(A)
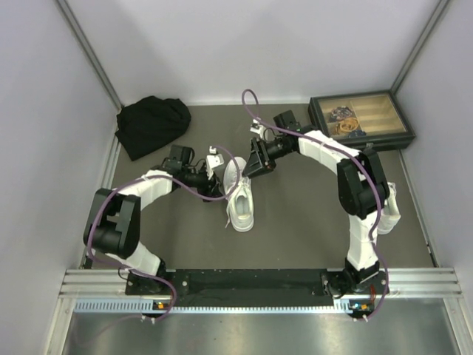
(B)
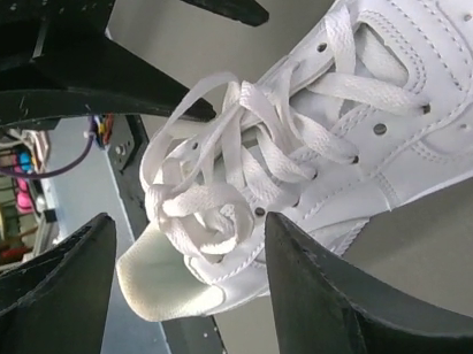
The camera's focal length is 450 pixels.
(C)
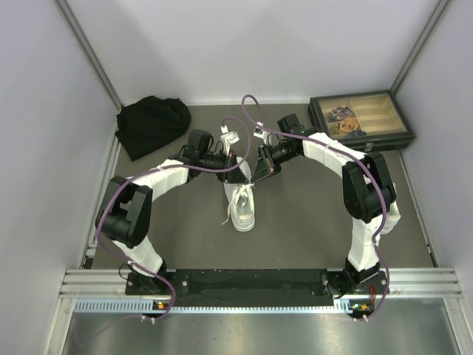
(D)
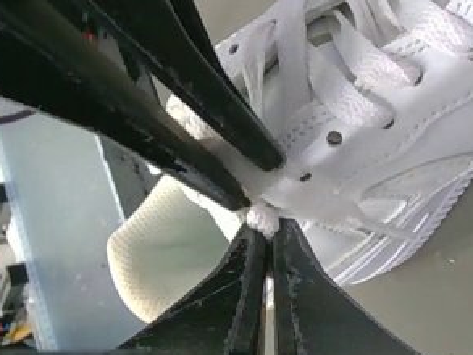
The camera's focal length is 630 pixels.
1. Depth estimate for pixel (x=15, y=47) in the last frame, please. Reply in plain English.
5 inches.
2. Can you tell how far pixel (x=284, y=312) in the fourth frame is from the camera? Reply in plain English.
The camera is 4 inches from pixel (x=284, y=312) in the fourth frame.
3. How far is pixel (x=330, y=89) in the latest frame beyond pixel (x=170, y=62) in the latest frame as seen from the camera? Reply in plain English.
That's about 1 inch.
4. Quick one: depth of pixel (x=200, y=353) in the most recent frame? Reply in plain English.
Roughly 3 inches from the viewpoint.
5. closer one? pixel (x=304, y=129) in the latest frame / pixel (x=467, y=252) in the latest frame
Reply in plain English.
Should be pixel (x=304, y=129) in the latest frame.
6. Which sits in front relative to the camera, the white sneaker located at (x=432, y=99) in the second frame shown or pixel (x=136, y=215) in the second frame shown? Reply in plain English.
Going with the white sneaker located at (x=432, y=99) in the second frame shown.
